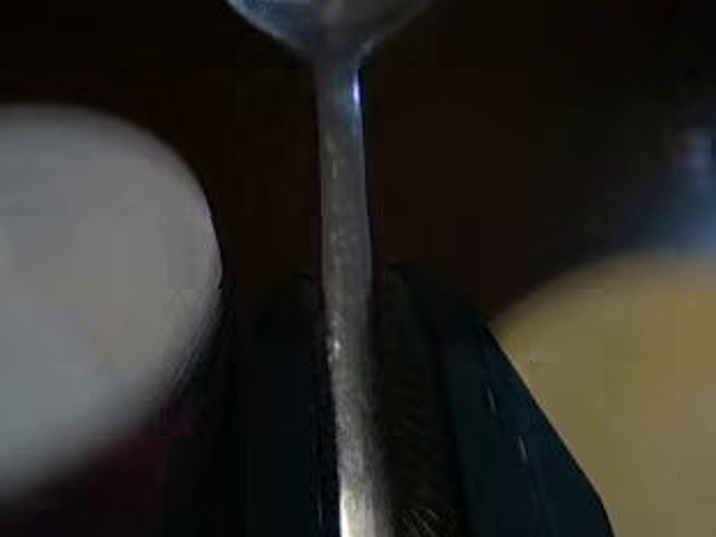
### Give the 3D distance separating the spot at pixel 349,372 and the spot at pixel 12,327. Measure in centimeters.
The Euclidean distance from the spot at pixel 349,372 to the spot at pixel 12,327 measures 21.9 cm.

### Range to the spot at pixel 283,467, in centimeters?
In camera coordinates, the spot at pixel 283,467 has a depth of 7.4 cm.

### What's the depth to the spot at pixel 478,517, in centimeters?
The distance between the lens and the spot at pixel 478,517 is 7.2 cm.

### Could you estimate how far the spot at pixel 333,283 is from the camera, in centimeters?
The depth of the spot at pixel 333,283 is 10.0 cm.

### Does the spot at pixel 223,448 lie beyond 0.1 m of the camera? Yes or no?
No.

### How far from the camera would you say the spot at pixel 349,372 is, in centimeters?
The distance from the camera to the spot at pixel 349,372 is 9.3 cm.

